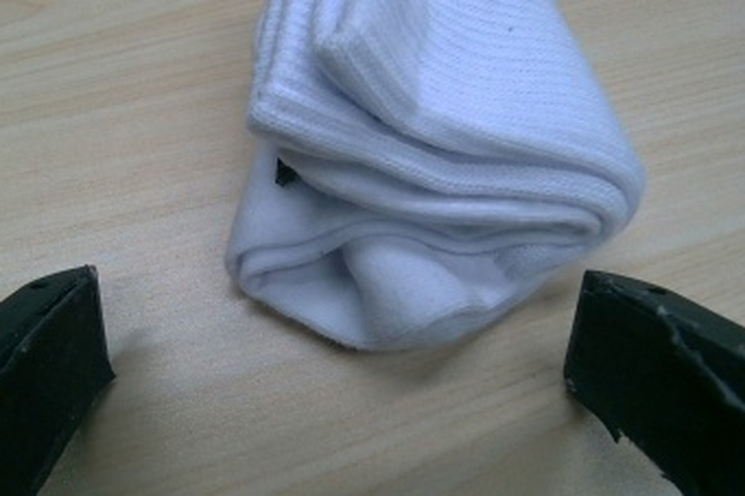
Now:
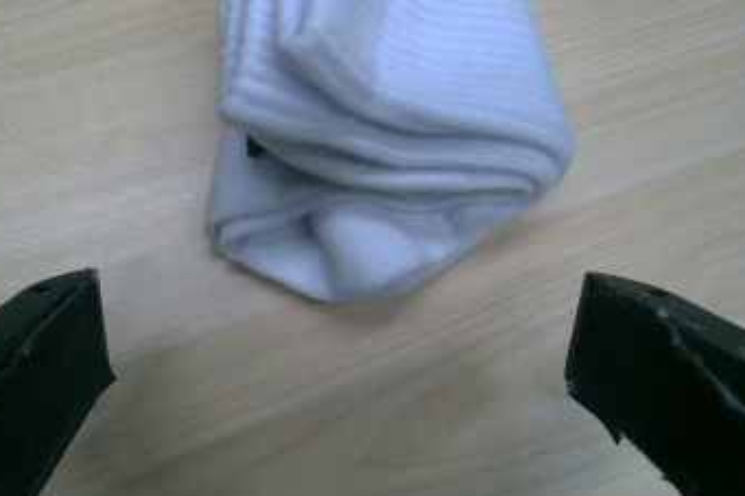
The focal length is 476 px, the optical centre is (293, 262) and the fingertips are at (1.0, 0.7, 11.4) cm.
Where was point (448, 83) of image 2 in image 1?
[497, 107]
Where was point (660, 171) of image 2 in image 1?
[743, 223]
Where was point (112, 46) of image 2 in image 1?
[148, 89]
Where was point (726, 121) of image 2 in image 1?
out of view
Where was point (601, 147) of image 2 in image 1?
[670, 195]
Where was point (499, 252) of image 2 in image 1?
[561, 304]
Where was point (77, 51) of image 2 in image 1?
[114, 92]
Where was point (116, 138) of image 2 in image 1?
[143, 173]
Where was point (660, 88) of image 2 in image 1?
[728, 138]
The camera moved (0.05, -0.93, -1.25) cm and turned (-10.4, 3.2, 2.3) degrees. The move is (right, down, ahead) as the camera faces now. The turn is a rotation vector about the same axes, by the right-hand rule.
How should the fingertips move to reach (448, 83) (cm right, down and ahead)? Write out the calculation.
In image 1: (497, 107)
Lens distortion: small
Without the rotation = (497, 107) rotated by (10.4, -3.2, -2.3) degrees = (473, 1)
Parallax in y = 1 - 83 = -82 px
Pixels from centre = 1 - 262 = -261 px
Depth = (focal length × move down - pixels from centre × move ahead) / parallax = (476 × (-0.93) - (-261) × (-1.25)) / (-82) = (-442.68 - 326.25) / (-82) = -768.93 / (-82) = 9.4 cm
Right of the camera = (x - centre x) × depth / focal length = (448 - 293) × 9.4 / 476 = 3.1 cm
Down from the camera = (y - centre y) × depth / focal length = (83 - 262) × 9.4 / 476 = -3.5 cm
Offset = (right, down, depth) - fingertips = (3.1, -3.5, 9.4) - (1.0, 0.7, 11.4) = (2.1, -4.2, -2.0) cm
Between the fingers? no
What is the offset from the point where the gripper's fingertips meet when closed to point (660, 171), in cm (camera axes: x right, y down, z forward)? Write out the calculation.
In image 1: (743, 223)
Lens distortion: small
Without the rotation = (743, 223) rotated by (10.4, -3.2, -2.3) degrees = (706, 120)
Parallax in y = 120 - 171 = -51 px
Pixels from centre = 120 - 262 = -142 px
Depth = (focal length × move down - pixels from centre × move ahead) / parallax = (476 × (-0.93) - (-142) × (-1.25)) / (-51) = (-442.68 - 177.5) / (-51) = -620.18 / (-51) = 12.2 cm
Right of the camera = (x - centre x) × depth / focal length = (660 - 293) × 12.2 / 476 = 9.4 cm
Down from the camera = (y - centre y) × depth / focal length = (171 - 262) × 12.2 / 476 = -2.3 cm
Offset = (right, down, depth) - fingertips = (9.4, -2.3, 12.2) - (1.0, 0.7, 11.4) = (8.4, -3.0, 0.8) cm
Between the fingers? no
